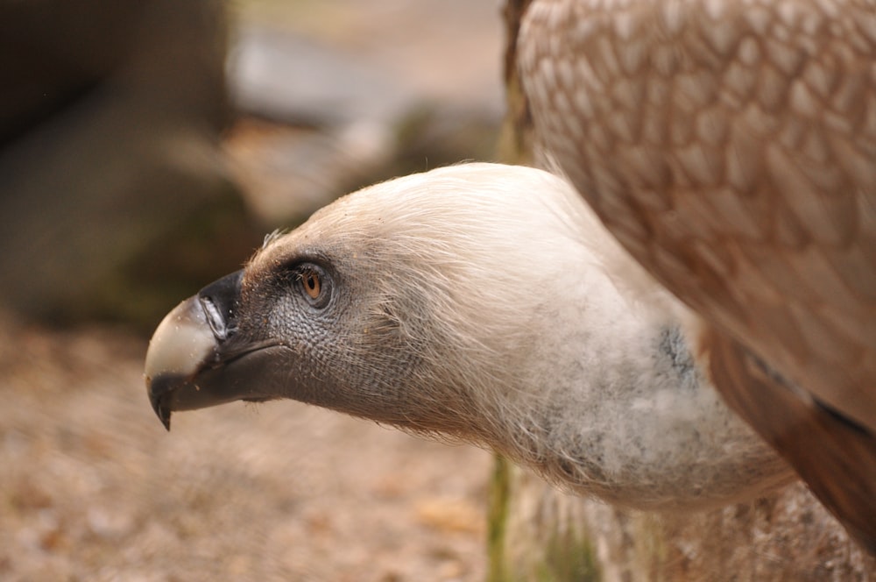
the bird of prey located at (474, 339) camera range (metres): 0.596
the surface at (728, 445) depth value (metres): 0.548
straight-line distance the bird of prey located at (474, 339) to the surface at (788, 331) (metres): 0.150
